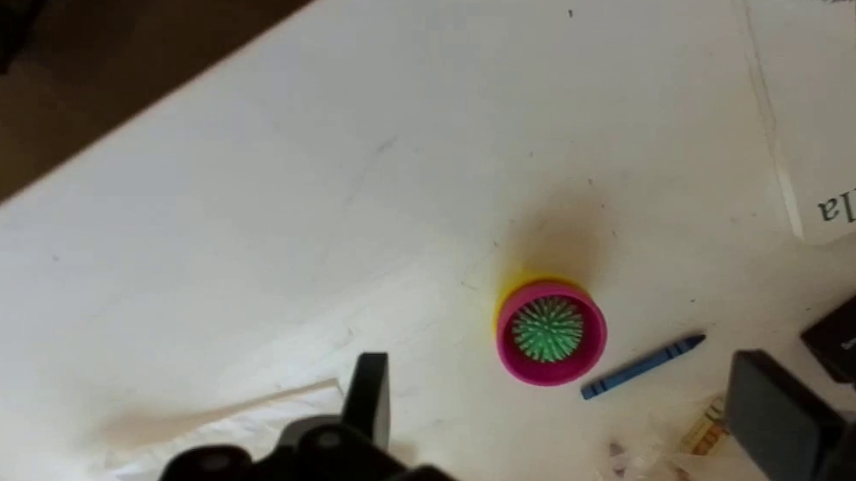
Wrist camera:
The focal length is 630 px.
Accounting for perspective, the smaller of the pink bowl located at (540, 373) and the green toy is the green toy.
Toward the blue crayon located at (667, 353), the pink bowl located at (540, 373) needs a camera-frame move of 89 millimetres right, 6 millimetres up and 52 millimetres forward.
